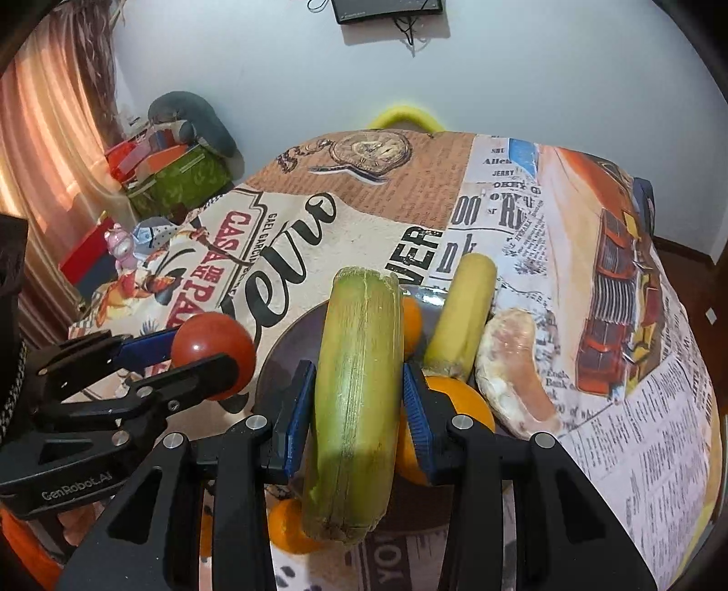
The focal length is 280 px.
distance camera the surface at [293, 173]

15.4 inches

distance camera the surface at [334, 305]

4.6 inches

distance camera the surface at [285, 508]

4.9 inches

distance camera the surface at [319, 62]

33.5 inches

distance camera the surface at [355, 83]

35.6 inches

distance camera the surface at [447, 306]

7.6 inches

